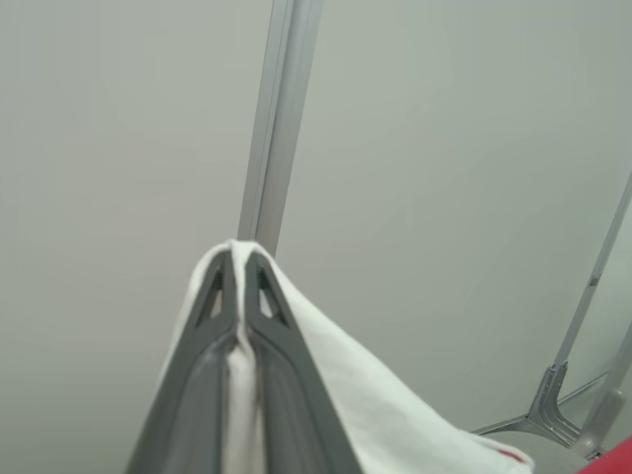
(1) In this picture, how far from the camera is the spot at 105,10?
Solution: 35 cm
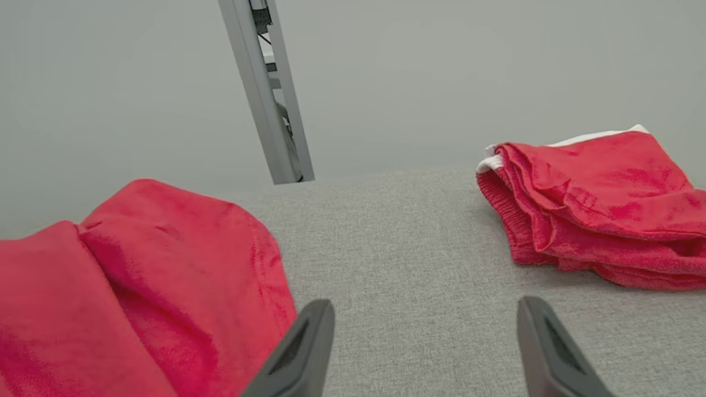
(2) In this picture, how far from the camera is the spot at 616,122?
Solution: 69 cm
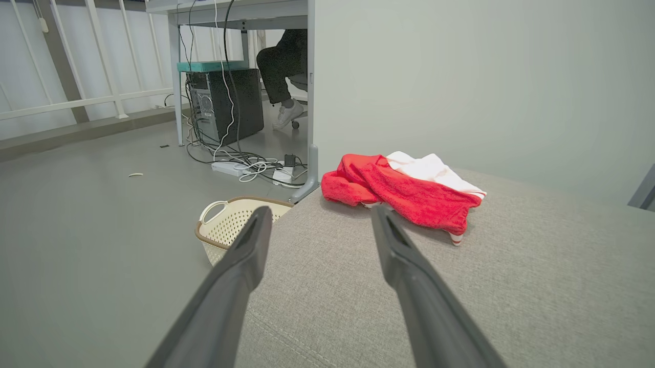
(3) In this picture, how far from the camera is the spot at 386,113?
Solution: 83 cm
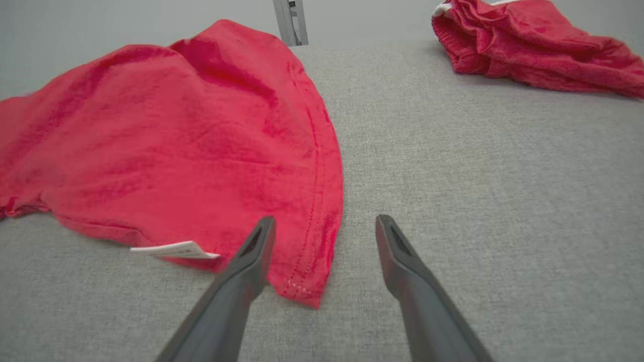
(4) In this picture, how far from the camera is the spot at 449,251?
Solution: 12 cm
